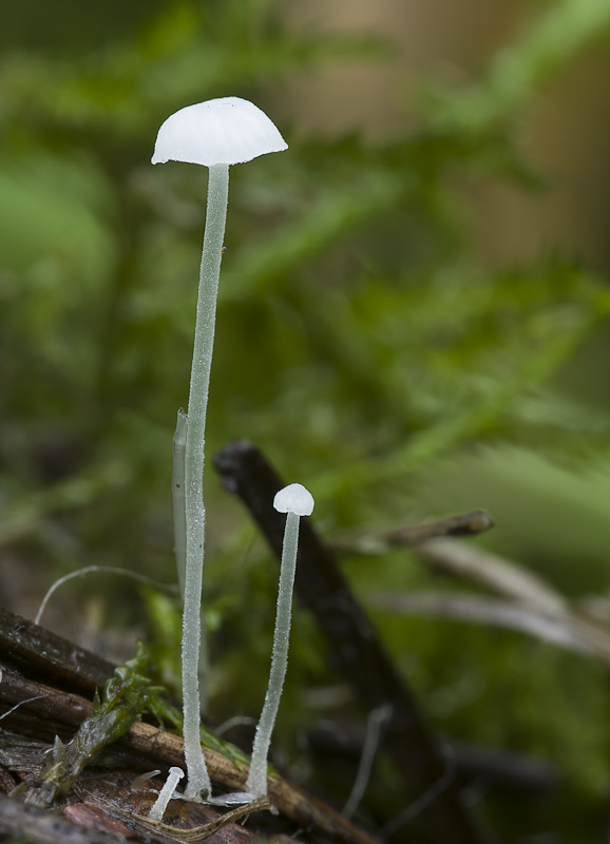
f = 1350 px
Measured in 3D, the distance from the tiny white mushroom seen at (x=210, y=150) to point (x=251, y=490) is 0.6 inches.
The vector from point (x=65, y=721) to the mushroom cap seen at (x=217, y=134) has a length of 0.8 inches.
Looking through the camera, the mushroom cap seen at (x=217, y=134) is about 1.5 inches away.
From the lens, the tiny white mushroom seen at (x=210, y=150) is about 1.5 inches away.
